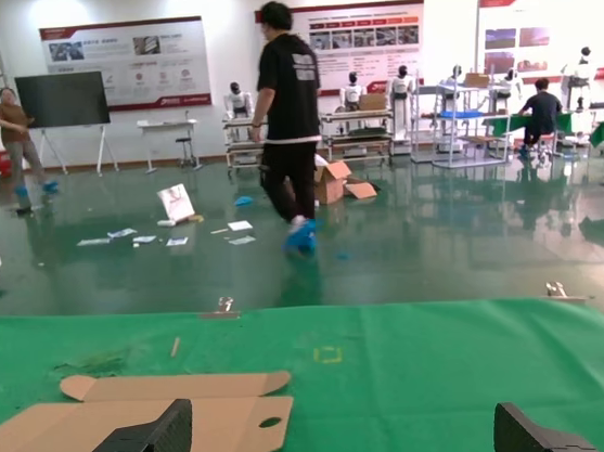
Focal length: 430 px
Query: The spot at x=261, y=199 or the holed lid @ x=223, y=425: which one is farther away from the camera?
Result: spot at x=261, y=199
